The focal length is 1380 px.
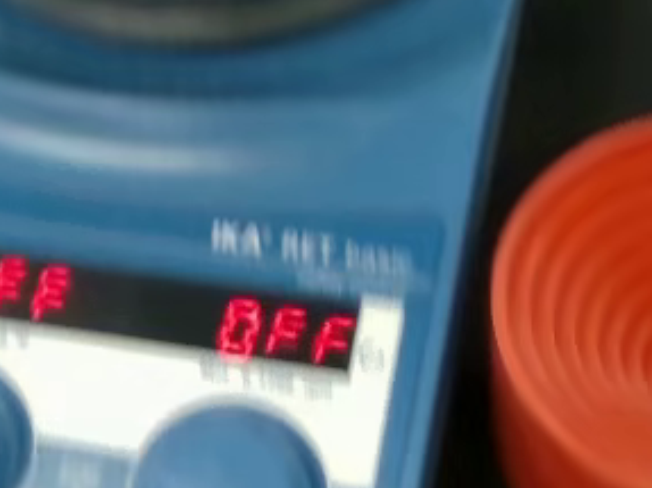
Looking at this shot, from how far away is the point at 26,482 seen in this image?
283 mm

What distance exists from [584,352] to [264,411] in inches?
2.65

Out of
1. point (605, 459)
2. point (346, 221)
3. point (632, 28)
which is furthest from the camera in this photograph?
point (632, 28)

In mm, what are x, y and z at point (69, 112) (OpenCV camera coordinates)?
(-57, -29, 307)

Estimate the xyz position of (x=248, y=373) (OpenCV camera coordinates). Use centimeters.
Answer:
(-1.6, 2.7, 28.4)

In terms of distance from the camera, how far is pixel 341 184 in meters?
0.295

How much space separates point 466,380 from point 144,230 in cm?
8.4

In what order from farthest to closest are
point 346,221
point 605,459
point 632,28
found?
point 632,28, point 346,221, point 605,459

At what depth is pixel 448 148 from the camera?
0.970 feet

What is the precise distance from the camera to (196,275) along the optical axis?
29.1 centimetres

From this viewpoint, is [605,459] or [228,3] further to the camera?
[228,3]

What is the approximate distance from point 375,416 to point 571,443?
38mm

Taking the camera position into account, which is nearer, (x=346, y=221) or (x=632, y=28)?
(x=346, y=221)

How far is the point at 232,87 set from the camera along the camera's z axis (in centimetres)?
30.6

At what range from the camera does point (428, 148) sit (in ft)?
0.971

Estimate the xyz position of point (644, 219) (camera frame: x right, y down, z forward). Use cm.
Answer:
(6.9, -0.5, 30.5)

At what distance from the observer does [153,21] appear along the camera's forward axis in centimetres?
30.2

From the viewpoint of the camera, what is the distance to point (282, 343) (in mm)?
285

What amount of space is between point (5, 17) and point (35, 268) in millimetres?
62

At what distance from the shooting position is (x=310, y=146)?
0.981 ft

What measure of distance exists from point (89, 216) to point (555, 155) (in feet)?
0.411

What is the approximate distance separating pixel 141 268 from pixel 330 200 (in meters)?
0.043

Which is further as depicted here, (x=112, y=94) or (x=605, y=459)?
(x=112, y=94)
